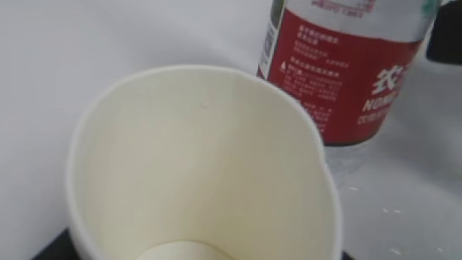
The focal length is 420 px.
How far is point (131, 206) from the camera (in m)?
0.14
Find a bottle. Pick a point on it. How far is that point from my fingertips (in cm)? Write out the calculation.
Where the fingertips would meet: at (196, 239), depth ~ 12.0 cm
Bottle: at (351, 66), depth ~ 15.2 cm
Forward = object depth - fingertip depth = 15.2 - 12.0 = 3.2 cm
Right of the fingertips ~ 5.6 cm
Down from the fingertips ~ -5.4 cm
Straight-line distance = sqrt(forward**2 + right**2 + down**2) = sqrt(3.2**2 + 5.6**2 + (-5.4)**2) = 8.4 cm
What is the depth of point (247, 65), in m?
0.28
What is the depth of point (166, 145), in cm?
13.0
